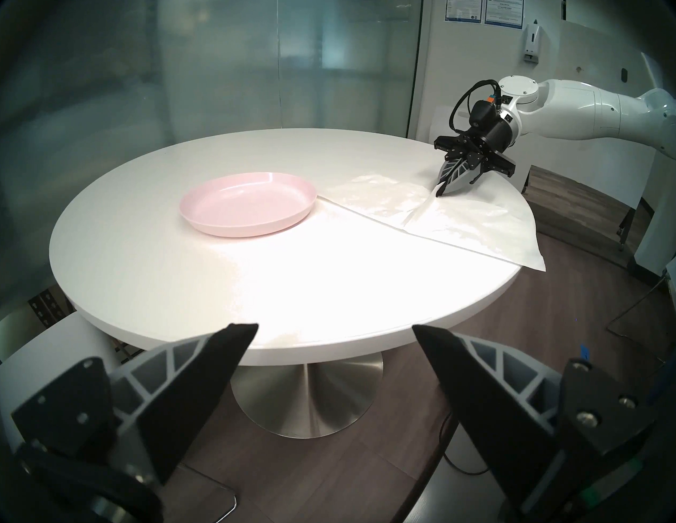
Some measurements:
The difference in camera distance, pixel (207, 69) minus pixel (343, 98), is -57 centimetres.
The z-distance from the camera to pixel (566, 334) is 109 centimetres.
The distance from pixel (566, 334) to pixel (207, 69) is 188 centimetres.
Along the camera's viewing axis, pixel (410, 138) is 208 centimetres out.
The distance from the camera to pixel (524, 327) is 114 centimetres.
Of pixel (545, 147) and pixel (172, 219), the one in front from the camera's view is pixel (172, 219).
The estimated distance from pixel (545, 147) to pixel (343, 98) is 152 centimetres.
